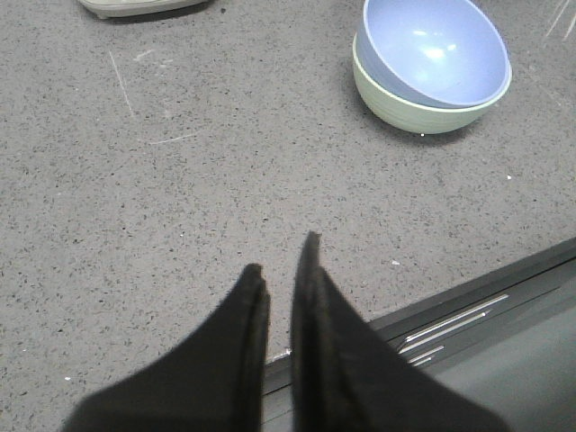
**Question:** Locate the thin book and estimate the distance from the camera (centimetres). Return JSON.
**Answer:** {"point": null, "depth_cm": null}

**Question:** In this photo, does the stacked blue bowl lie less than 30 cm from the point the shot was taken from? Return JSON.
**Answer:** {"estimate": false}

